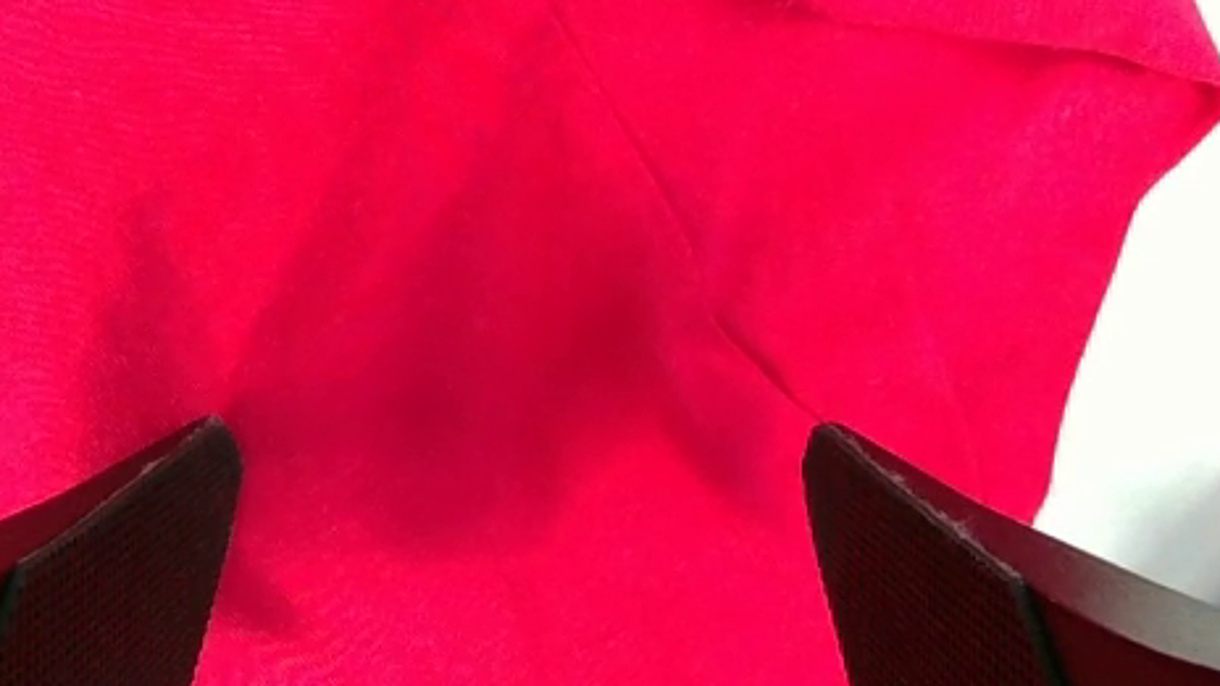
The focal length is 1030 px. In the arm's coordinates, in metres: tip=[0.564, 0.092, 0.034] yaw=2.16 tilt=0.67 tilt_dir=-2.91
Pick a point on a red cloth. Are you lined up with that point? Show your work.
Red cloth: pixel (314, 64)
Where the gripper would land if lowered straight down: (495, 413)
Offset right in the picture ≈ -0.025 m
Offset up in the picture ≈ 0.052 m
Picture right, in the arm's axes = (cos(yaw), sin(yaw)) = (cos(2.16), sin(2.16)) = (-0.556, 0.831)
Picture up, in the arm's axes = (-sin(yaw), cos(yaw)) = (-0.831, -0.556)
Move = offset right × picture right + offset up × picture up = -0.025 × (-0.556, 0.831) + 0.052 × (-0.831, -0.556) = (-0.029, -0.050) m
Goal = tip + move = (0.564, 0.092) + (-0.029, -0.050) = (0.535, 0.042) m
Distance to move = √((-0.029)² + (-0.050)²) = 0.058 m
Lined up (within 0.02 m)? 0.058 ≥ 0.02, so no
